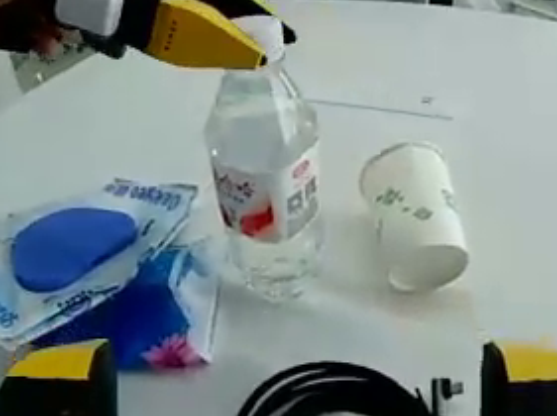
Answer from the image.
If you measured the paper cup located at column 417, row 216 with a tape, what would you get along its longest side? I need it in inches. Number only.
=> 4.1
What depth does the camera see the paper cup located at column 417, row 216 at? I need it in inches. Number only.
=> 9.7
